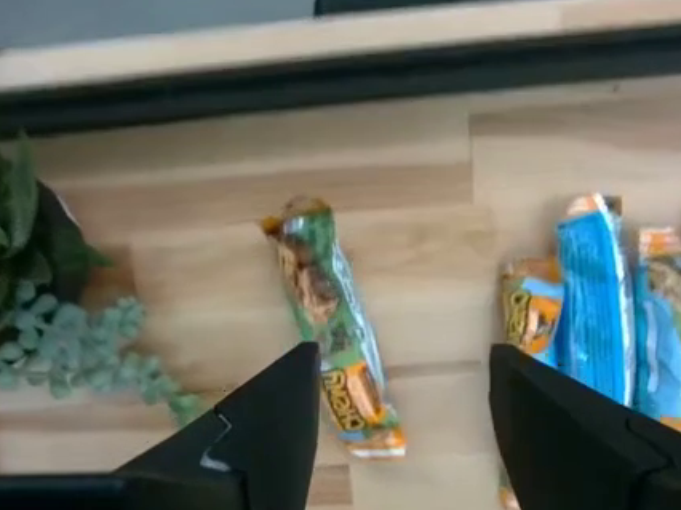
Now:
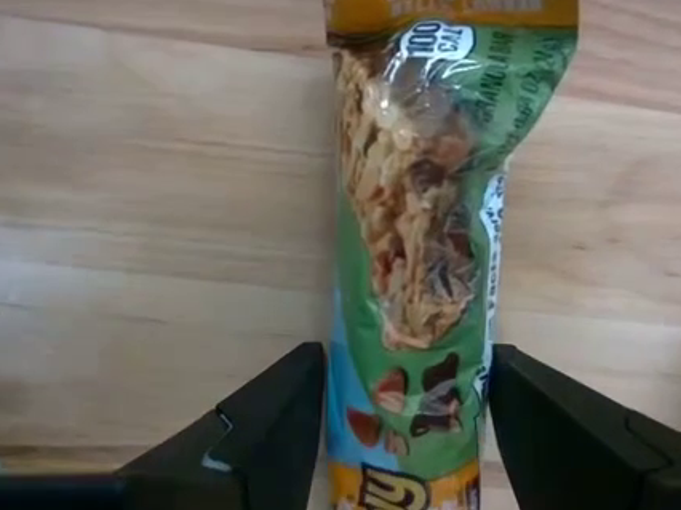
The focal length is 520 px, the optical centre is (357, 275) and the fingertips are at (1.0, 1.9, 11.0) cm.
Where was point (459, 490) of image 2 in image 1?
[357, 371]
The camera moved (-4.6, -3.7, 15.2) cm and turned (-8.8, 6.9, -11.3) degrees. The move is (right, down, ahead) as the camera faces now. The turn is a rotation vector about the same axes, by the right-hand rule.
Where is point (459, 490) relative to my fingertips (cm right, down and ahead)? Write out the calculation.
Same point in image 1: (357, 371)
Lens distortion: small
Without the rotation = (357, 371) rotated by (8.8, -6.9, 11.3) degrees = (284, 283)
Shift in y = 283 - 490 = -207 px
Pixels from centre = 283 - 275 = 8 px
Depth = (focal length * move down - pixels from centre * move ahead) / shift = (520 * (-3.7) - 8 * 15.2) / (-207) = (-1924 - 121.6) / (-207) = -2045.6 / (-207) = 9.9 cm
Right of the camera = (x - centre x) * depth / focal length = (459 - 357) * 9.9 / 520 = 1.9 cm
Down from the camera = (y - centre y) * depth / focal length = (490 - 275) * 9.9 / 520 = 4.1 cm
From the fingertips = (right, down, depth) - fingertips = (1.9, 4.1, 9.9) - (1.0, 1.9, 11.0) = (0.9, 2.2, -1.1) cm
Between the fingers? maybe
